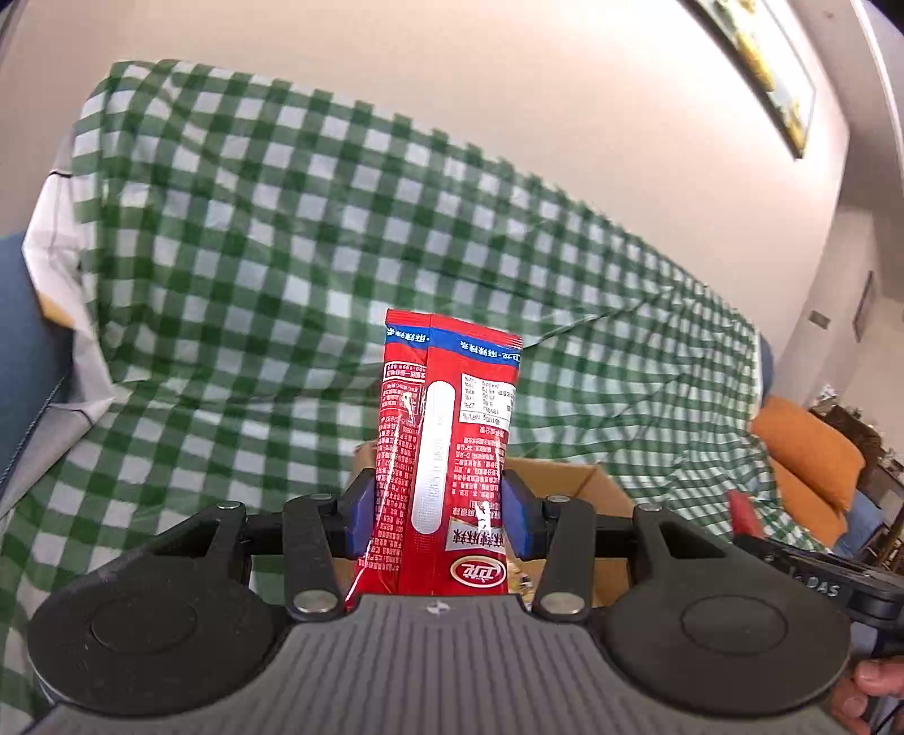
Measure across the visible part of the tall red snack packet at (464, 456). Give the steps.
Physical span ≈ 3.2 cm
Opposite edges: (417, 454), (503, 459)
Span in the image = √((503 − 417)² + (459 − 454)²) = 86 px
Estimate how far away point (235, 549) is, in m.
0.074
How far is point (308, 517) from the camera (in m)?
0.087
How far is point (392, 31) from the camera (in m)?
0.532
